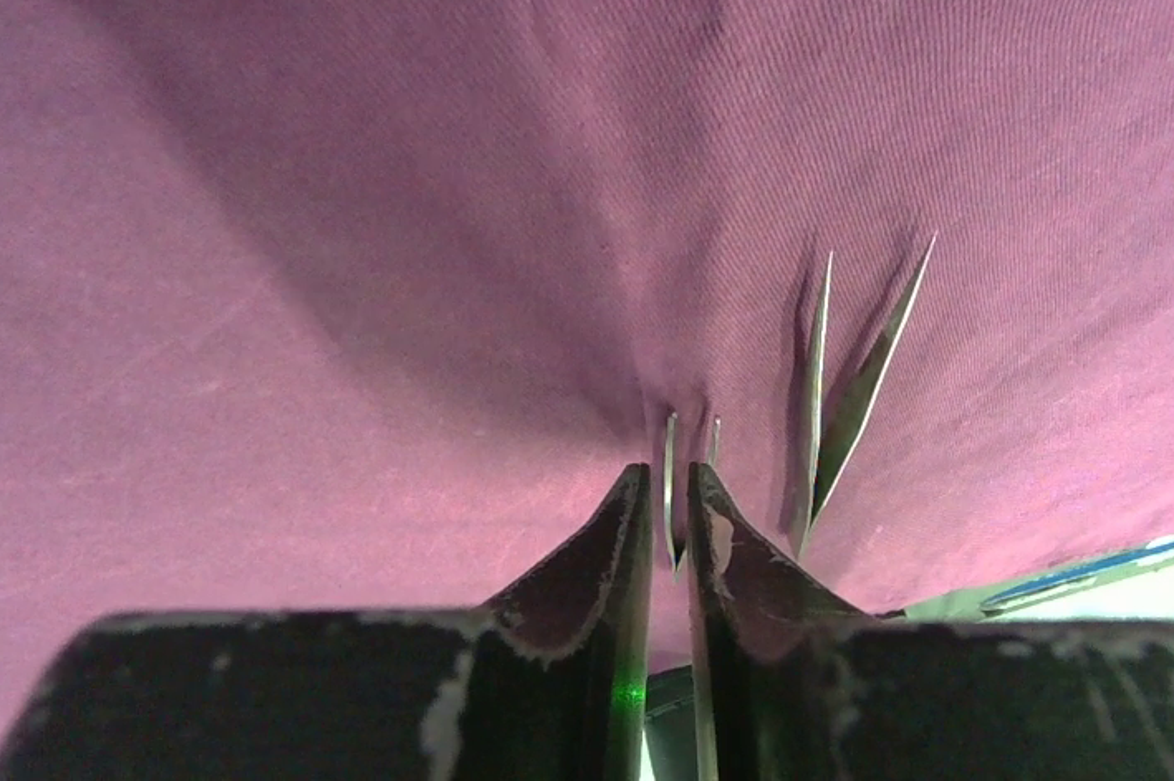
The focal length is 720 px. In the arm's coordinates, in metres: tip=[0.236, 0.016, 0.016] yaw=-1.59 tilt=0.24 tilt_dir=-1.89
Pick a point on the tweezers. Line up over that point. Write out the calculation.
Tweezers: at (818, 470)
Where the gripper would land: (660, 448)
Error right in the image ≈ 0.038 m
Error up in the image ≈ -0.021 m
Image right, in the arm's axes = (cos(yaw), sin(yaw)) = (cos(-1.59), sin(-1.59)) = (-0.019, -1.000)
Image up, in the arm's axes = (-sin(yaw), cos(yaw)) = (1.000, -0.019)
Move = error right × image right + error up × image up = 0.038 × (-0.019, -1.000) + (-0.021) × (1.000, -0.019) = (-0.022, -0.038) m
New position = tip + move = (0.236, 0.016) + (-0.022, -0.038) = (0.214, -0.022) m
Length of the move = √((-0.022)² + (-0.038)²) = 0.044 m
Lined up to begin with (within 0.02 m)? 0.044 ≥ 0.02, so no
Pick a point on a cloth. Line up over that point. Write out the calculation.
Cloth: at (399, 230)
Where the gripper would land: (660, 448)
Error right in the image ≈ -0.031 m
Error up in the image ≈ 0.071 m
Image right, in the arm's axes = (cos(yaw), sin(yaw)) = (cos(-1.59), sin(-1.59)) = (-0.019, -1.000)
Image up, in the arm's axes = (-sin(yaw), cos(yaw)) = (1.000, -0.019)
Move = error right × image right + error up × image up = -0.031 × (-0.019, -1.000) + 0.071 × (1.000, -0.019) = (0.072, 0.030) m
New position = tip + move = (0.236, 0.016) + (0.072, 0.030) = (0.308, 0.046) m
Length of the move = √(0.072² + 0.030²) = 0.078 m
Lined up to begin with (within 0.02 m)? 0.078 ≥ 0.02, so no
